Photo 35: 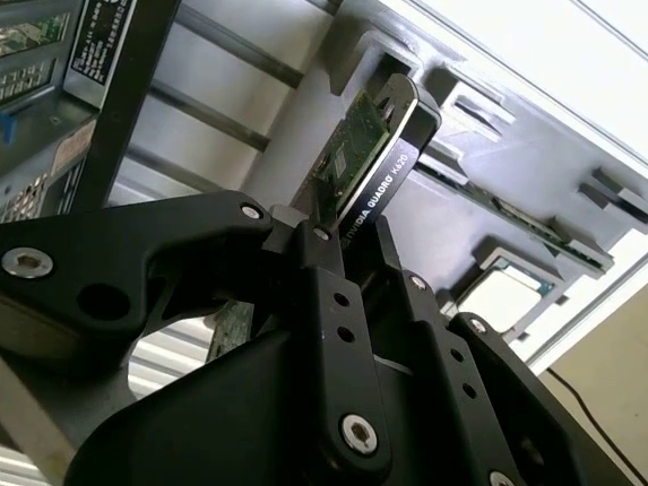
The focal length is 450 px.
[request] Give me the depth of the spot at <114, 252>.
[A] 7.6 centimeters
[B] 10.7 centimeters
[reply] A
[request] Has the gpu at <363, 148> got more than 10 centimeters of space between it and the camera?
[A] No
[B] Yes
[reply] B
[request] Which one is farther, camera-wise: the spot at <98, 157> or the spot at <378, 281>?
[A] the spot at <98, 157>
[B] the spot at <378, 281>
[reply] A
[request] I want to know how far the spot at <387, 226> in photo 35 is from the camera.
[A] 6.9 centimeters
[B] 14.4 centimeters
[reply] B
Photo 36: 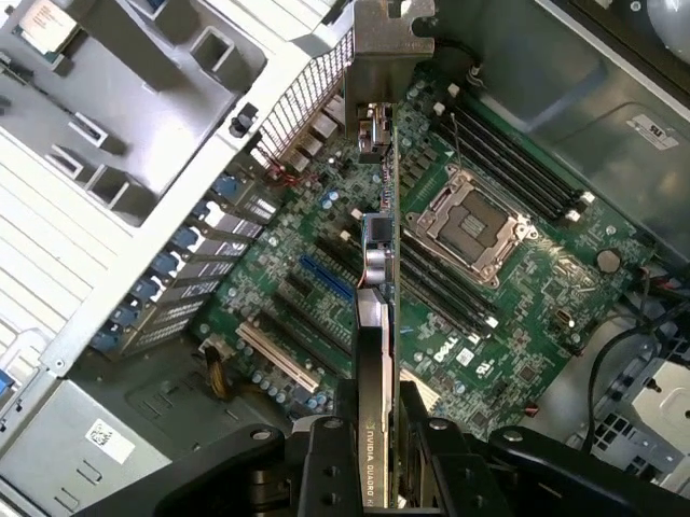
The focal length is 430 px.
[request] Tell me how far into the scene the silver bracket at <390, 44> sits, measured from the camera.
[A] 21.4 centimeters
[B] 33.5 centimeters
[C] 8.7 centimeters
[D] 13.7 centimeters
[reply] D
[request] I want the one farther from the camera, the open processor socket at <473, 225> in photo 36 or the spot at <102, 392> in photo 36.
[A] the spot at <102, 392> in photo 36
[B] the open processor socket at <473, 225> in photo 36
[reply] B
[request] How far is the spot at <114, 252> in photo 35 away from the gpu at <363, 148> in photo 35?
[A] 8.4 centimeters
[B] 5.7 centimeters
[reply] A
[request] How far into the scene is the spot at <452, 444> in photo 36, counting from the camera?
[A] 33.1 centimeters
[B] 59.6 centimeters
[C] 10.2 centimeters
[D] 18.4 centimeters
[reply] C
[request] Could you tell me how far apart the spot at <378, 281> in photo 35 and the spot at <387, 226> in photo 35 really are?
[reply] 2.5 centimeters.
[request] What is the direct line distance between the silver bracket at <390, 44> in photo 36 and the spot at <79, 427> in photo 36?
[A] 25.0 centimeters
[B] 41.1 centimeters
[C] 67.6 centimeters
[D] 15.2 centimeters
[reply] A
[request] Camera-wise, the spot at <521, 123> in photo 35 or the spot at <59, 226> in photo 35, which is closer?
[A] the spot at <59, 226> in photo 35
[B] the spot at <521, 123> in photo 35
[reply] A
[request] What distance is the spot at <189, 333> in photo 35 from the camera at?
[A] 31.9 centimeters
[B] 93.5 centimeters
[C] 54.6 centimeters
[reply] A
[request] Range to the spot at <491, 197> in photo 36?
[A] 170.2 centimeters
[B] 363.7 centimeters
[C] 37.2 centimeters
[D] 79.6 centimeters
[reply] C
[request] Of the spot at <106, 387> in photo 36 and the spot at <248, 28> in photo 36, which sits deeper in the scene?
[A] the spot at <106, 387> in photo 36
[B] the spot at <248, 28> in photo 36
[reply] B
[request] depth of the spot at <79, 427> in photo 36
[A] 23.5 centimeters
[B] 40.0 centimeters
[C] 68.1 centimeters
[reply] A
